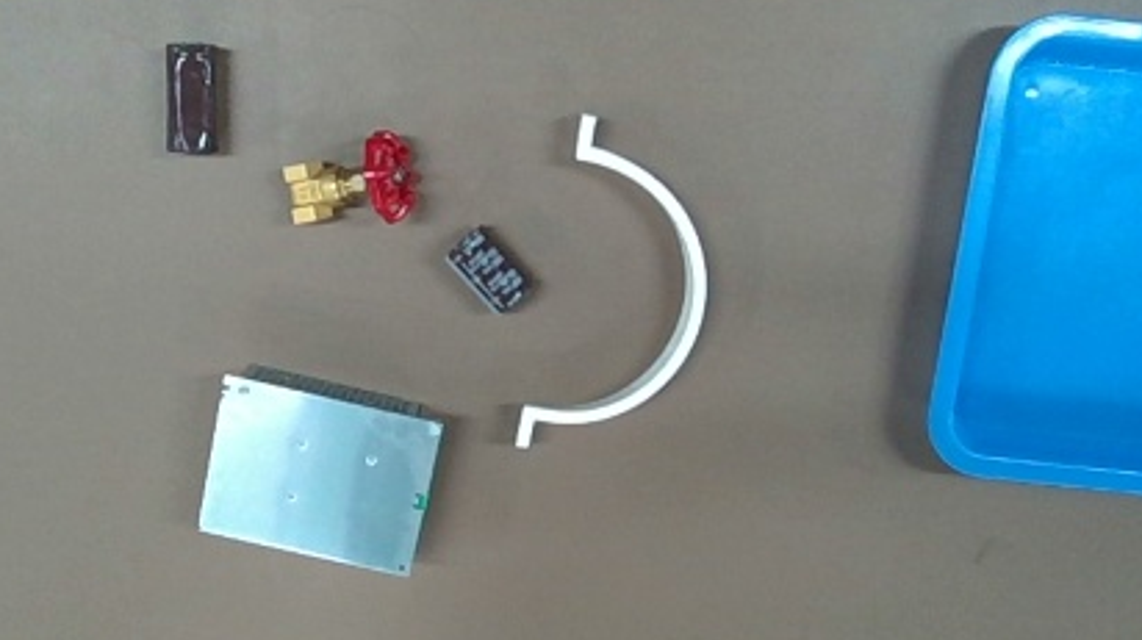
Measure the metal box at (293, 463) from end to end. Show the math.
Physical size ≈ 12.9 cm
Endpoints: (215, 446), (429, 493)
Size in the image = √((429 − 215)² + (493 − 446)²) = 219 px
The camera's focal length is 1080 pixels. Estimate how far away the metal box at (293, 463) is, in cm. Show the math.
Depth = focal length × physical size / size in the image = 1080 × 12.9 / 219 = 63.6 cm
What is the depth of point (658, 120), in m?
0.626
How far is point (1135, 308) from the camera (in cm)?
63.5
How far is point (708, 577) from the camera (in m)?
0.676
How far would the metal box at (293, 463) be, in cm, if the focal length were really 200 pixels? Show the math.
Depth = focal length × physical size / size in the image = 200 × 12.9 / 219 = 11.8 cm
